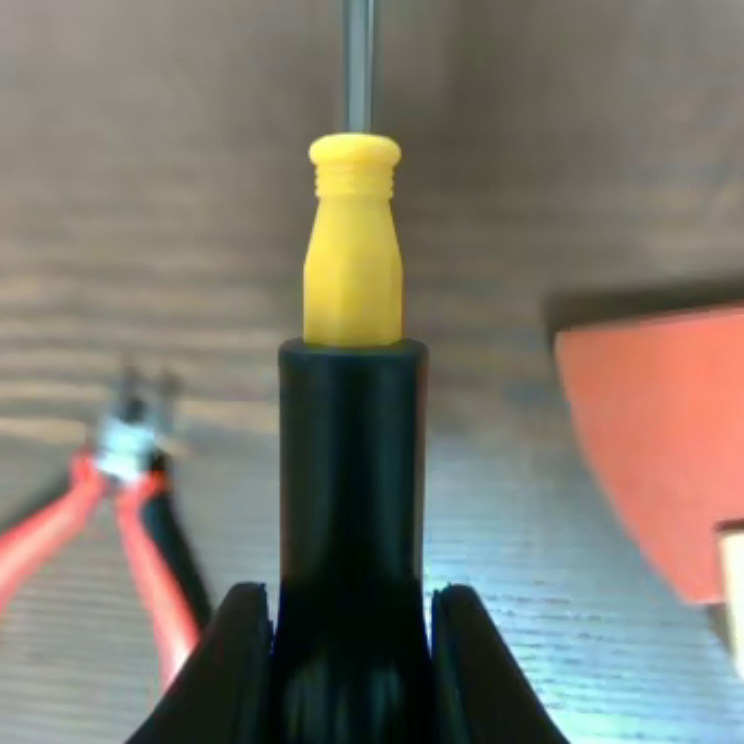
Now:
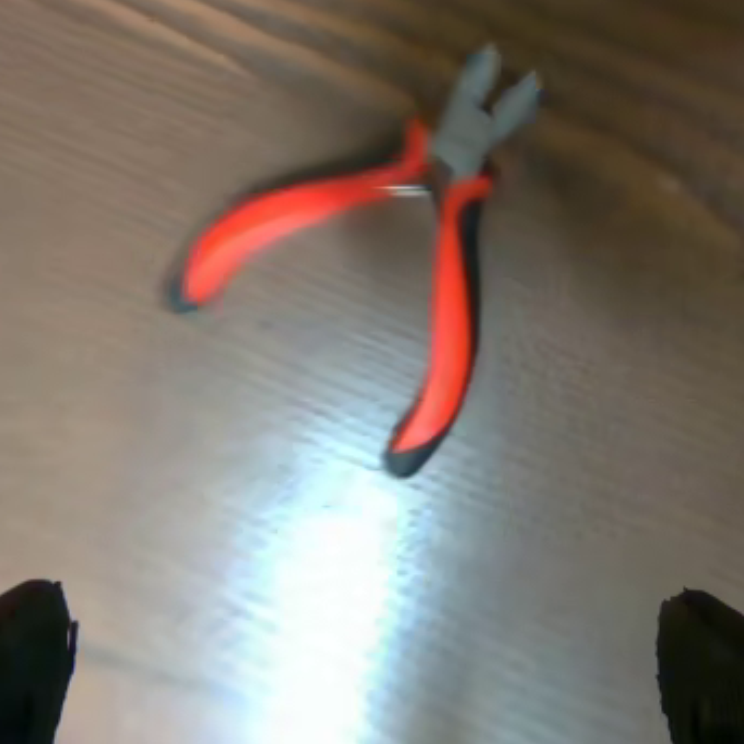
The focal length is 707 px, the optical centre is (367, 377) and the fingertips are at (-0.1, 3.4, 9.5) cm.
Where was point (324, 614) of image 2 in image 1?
out of view
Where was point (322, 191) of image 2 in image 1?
[35, 526]
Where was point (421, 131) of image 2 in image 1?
[84, 458]
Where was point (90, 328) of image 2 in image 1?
out of view
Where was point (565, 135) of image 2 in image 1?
[216, 411]
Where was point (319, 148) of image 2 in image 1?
[28, 489]
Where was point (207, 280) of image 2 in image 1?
out of view
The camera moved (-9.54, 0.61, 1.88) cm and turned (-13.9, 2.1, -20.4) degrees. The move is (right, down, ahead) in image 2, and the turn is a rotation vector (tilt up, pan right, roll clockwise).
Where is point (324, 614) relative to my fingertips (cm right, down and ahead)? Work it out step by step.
Same point in image 1: out of view, so can't triangulate
Depth ≈ 21.7 cm
Right of the camera = (x − centre x) × depth ÷ focal length = (324 − 367) × 21.7 ÷ 707 = -1.3 cm
Down from the camera = (y − centre y) × depth ÷ focal length = (614 − 377) × 21.7 ÷ 707 = 7.3 cm
Offset = (right, down, depth) − fingertips = (-1.3, 7.3, 21.7) − (-0.1, 3.4, 9.5) = (-1.2, 3.9, 12.2) cm
Between the fingers? no
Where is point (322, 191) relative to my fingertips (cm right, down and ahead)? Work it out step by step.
Same point in image 1: (35, 526)
Lens distortion: small
Corrected for the turn = (35, 526) rotated by (13.9, -2.1, 20.4) degrees = (2, 226)
Parallax in x = 2 − 322 = -320 px
Pixels from centre = 2 − 367 = -365 px
Depth = (focal length × move right − pixels from centre × move ahead) ÷ parallax = (707 × (-9.54) − (-365) × 1.88) ÷ (-320) = (-6744.78 − (-686.2)) ÷ (-320) = -6058.58 ÷ (-320) = 18.9 cm
Right of the camera = (x − centre x) × depth ÷ focal length = (322 − 367) × 18.9 ÷ 707 = -1.2 cm
Down from the camera = (y − centre y) × depth ÷ focal length = (191 − 377) × 18.9 ÷ 707 = -5.0 cm
Offset = (right, down, depth) − fingertips = (-1.2, -5.0, 18.9) − (-0.1, 3.4, 9.5) = (-1.1, -8.4, 9.4) cm
Between the fingers? no
